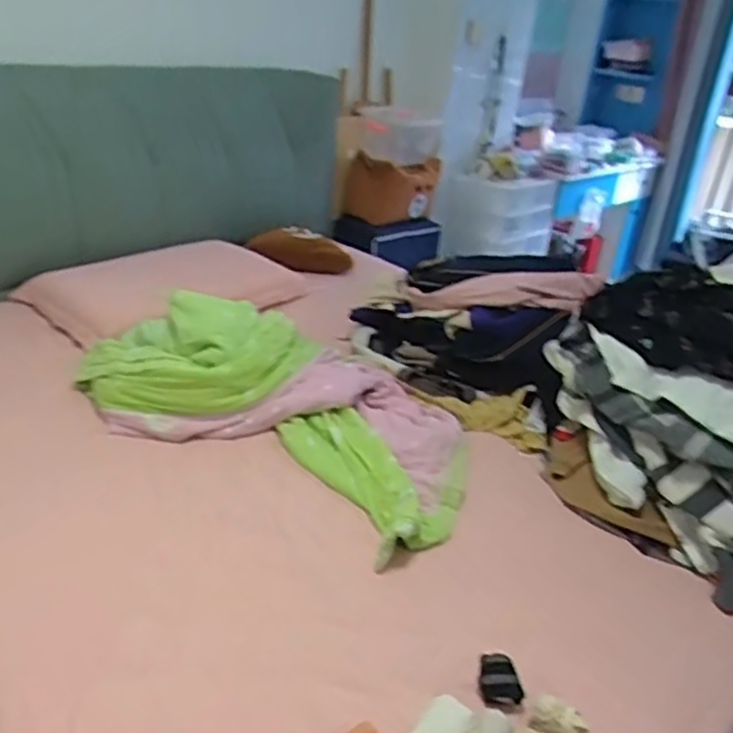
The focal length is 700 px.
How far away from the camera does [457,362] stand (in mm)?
1790

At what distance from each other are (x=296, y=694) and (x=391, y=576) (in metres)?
0.29

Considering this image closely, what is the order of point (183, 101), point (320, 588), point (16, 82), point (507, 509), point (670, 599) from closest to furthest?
point (320, 588) < point (670, 599) < point (507, 509) < point (16, 82) < point (183, 101)

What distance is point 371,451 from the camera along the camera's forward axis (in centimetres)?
146.1

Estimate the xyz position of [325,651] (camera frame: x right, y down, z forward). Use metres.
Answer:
(-0.061, 0.425, 1.052)

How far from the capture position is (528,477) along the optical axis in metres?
1.52

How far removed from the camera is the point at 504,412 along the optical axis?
1.71m

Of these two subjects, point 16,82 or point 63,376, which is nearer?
point 63,376

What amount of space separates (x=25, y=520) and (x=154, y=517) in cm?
22.0

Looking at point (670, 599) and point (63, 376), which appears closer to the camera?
point (670, 599)

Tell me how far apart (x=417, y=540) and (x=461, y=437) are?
14.11 inches

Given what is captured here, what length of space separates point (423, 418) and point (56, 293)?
1110 mm

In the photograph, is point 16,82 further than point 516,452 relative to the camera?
Yes

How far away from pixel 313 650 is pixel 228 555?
22.1 cm

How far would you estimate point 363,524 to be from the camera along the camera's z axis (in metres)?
1.32

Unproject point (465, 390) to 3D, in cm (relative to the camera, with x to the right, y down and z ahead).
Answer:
(24.7, 6.0, 176.0)

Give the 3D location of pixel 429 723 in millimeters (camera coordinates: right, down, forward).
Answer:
(84, 471, 931)

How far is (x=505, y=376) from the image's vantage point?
174.6 centimetres

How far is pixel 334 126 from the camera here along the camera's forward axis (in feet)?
8.66

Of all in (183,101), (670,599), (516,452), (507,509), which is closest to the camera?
(670,599)

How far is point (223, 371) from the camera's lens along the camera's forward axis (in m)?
1.51

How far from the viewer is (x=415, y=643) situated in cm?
112.2

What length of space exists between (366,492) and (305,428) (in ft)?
0.88
